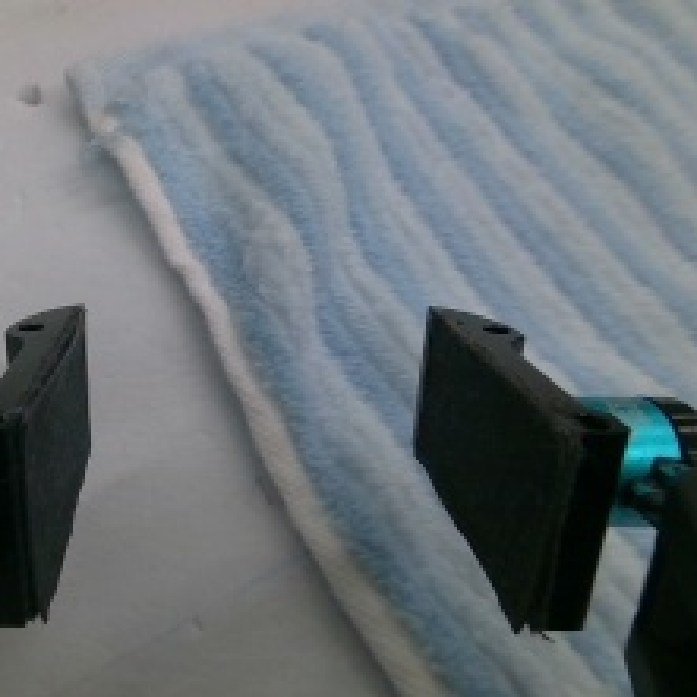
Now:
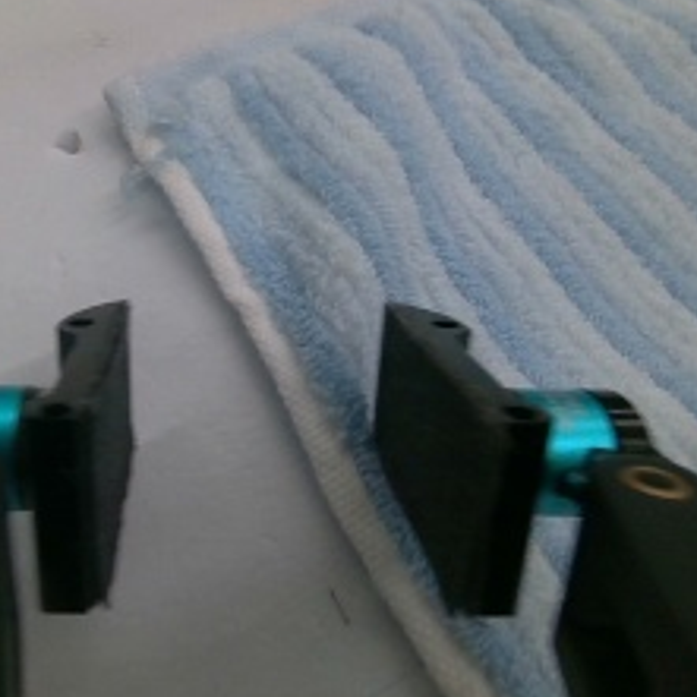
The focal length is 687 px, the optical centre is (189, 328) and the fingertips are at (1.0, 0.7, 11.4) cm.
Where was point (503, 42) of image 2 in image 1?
[432, 61]
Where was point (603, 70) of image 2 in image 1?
[517, 95]
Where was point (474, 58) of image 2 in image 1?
[406, 72]
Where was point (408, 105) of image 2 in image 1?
[343, 103]
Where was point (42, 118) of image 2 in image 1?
[5, 72]
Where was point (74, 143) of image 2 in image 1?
[34, 96]
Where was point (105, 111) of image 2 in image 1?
[65, 92]
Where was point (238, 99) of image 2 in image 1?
[189, 86]
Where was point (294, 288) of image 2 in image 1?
[233, 260]
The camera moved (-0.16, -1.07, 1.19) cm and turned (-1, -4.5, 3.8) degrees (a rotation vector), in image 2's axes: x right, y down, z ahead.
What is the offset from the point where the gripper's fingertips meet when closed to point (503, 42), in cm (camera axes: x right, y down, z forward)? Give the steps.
In image 1: (432, 61)
Lens distortion: small
With the camera's turn undone = (432, 61) rotated by (1, 4.5, -3.8) degrees = (477, 21)
Disparity in x = 477 − 503 = -26 px
Pixels from centre = 477 − 189 = 288 px
Depth = (focal length × move right − pixels from centre × move ahead) / disparity = (687 × (-0.16) − 288 × 1.19) / (-26) = (-109.92 − 342.72) / (-26) = -452.64 / (-26) = 17.4 cm
Right of the camera = (x − centre x) × depth / focal length = (503 − 189) × 17.4 / 687 = 8.0 cm
Down from the camera = (y − centre y) × depth / focal length = (42 − 328) × 17.4 / 687 = -7.2 cm
From the fingertips = (right, down, depth) − fingertips = (8.0, -7.2, 17.4) − (1.0, 0.7, 11.4) = (7.0, -7.9, 6.0) cm
Would closing now pinch that exact spot? no
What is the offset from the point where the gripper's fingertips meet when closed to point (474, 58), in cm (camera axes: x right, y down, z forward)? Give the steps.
In image 1: (406, 72)
Lens distortion: small
With the camera's turn undone = (406, 72) rotated by (1, 4.5, -3.8) degrees = (450, 35)
Disparity in x = 450 − 474 = -24 px
Pixels from centre = 450 − 189 = 261 px
Depth = (focal length × move right − pixels from centre × move ahead) / disparity = (687 × (-0.16) − 261 × 1.19) / (-24) = (-109.92 − 310.59) / (-24) = -420.51 / (-24) = 17.5 cm
Right of the camera = (x − centre x) × depth / focal length = (474 − 189) × 17.5 / 687 = 7.3 cm
Down from the camera = (y − centre y) × depth / focal length = (58 − 328) × 17.5 / 687 = -6.9 cm
From the fingertips = (right, down, depth) − fingertips = (7.3, -6.9, 17.5) − (1.0, 0.7, 11.4) = (6.3, -7.6, 6.1) cm
Would closing now pinch that exact spot? no
